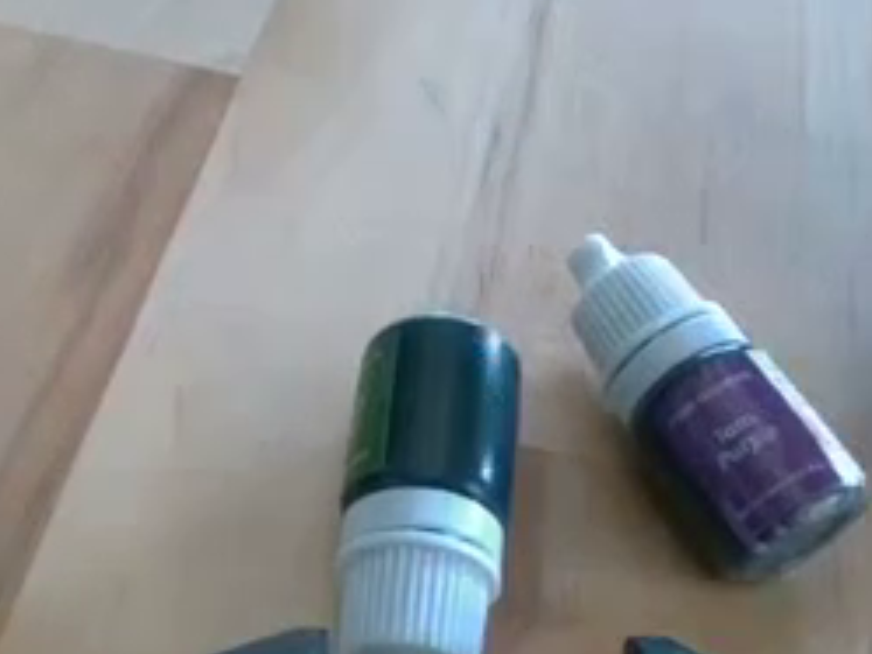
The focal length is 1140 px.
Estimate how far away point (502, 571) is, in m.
0.135
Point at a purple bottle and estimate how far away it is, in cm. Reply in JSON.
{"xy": [740, 428], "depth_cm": 13.0}
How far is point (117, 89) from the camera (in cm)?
17.3
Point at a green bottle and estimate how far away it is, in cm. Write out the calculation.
Position in the image: (432, 428)
Edge pixels: (344, 526), (497, 546)
Apparent span = √((497 - 344)² + (546 - 526)²) = 154 px
Actual span ≈ 1.6 cm
Depth = focal length · actual span / apparent span = 1140 · 1.6 / 154 = 11.8 cm
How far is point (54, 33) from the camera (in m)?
0.179
